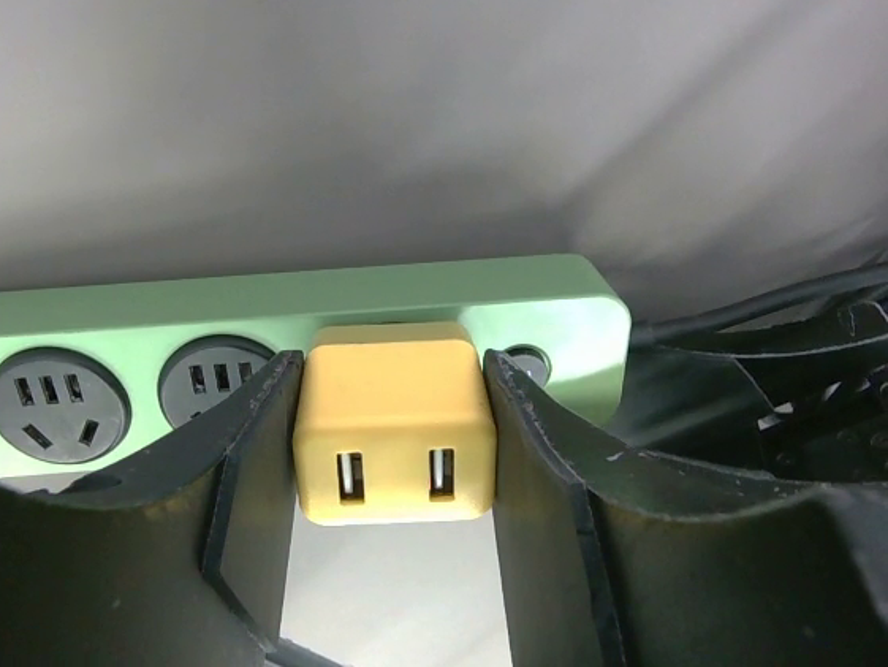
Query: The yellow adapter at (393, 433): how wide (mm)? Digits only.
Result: 40
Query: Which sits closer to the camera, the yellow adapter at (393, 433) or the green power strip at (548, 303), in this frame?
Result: yellow adapter
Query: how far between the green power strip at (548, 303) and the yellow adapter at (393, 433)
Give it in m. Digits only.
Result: 0.064
